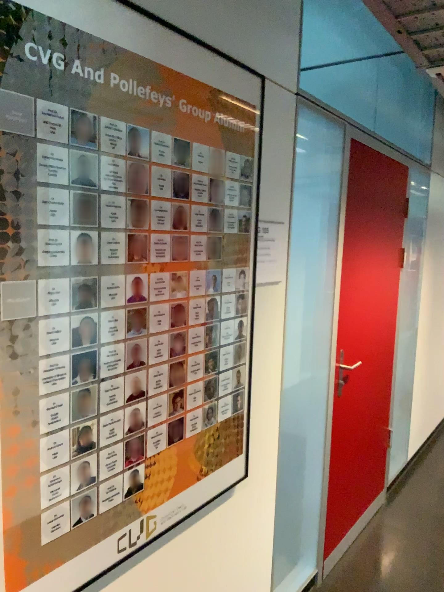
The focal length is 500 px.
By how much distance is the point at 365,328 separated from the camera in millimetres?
2635

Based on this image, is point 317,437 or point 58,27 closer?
point 58,27

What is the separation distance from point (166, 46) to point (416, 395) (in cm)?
319

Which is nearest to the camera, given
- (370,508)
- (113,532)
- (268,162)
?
(113,532)

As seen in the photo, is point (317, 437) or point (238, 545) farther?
point (317, 437)

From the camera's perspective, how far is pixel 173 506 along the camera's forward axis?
1.38 metres

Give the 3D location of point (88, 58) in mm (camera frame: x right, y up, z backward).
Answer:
(-268, 466, -996)

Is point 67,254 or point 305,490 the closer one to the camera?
point 67,254

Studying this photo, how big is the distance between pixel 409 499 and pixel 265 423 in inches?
76.2

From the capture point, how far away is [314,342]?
2150 millimetres

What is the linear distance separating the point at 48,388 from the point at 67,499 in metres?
0.26

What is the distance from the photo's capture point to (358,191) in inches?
93.3

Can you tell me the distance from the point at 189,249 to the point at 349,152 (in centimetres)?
124

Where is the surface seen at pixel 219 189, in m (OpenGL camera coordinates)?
(0.00, 0.28, -1.40)

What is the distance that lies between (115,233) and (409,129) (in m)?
2.97

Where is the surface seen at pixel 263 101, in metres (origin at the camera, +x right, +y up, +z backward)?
(0.14, 0.60, -1.59)

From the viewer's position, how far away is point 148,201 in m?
1.17

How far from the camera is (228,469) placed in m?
1.60

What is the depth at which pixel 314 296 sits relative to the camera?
6.83 ft

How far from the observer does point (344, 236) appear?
228 cm

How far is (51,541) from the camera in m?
1.03

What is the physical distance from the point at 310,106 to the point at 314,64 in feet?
7.24

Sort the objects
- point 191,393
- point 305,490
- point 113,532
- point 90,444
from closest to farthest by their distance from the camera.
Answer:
point 90,444 < point 113,532 < point 191,393 < point 305,490
